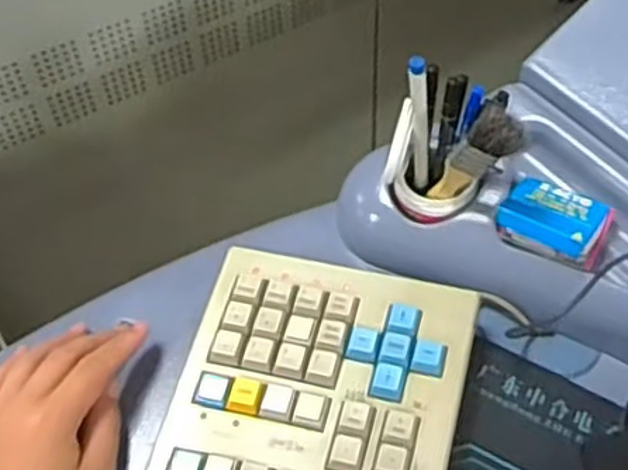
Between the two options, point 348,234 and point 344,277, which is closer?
point 344,277

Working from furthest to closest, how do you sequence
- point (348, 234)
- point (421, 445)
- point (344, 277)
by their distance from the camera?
point (348, 234) → point (344, 277) → point (421, 445)

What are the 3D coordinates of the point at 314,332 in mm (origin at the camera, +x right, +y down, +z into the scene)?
(1, 56, 514)

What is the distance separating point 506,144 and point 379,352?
13.8 cm

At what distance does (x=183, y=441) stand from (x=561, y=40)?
0.347 meters

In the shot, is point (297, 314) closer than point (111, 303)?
Yes

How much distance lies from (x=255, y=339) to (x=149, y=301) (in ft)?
0.326

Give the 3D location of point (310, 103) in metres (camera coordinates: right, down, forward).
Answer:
(-0.004, -0.175, 1.153)

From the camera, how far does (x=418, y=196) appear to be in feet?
1.805

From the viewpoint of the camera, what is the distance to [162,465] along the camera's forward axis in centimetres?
49.0

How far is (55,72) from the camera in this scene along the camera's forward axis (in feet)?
3.057

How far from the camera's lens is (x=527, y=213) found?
515 millimetres

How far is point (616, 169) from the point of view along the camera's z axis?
0.534 m

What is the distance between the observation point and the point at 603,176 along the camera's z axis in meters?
0.540

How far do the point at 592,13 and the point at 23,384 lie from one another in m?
0.421

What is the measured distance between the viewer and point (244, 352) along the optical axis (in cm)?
51.5

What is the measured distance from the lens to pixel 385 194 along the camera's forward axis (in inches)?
22.72

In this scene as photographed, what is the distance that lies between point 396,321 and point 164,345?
0.149 meters

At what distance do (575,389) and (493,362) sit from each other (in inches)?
2.00

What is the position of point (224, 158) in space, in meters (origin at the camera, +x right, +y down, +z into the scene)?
(-0.115, -0.102, 1.161)

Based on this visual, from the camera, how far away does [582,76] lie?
0.557 metres

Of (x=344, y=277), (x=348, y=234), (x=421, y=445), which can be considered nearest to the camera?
(x=421, y=445)
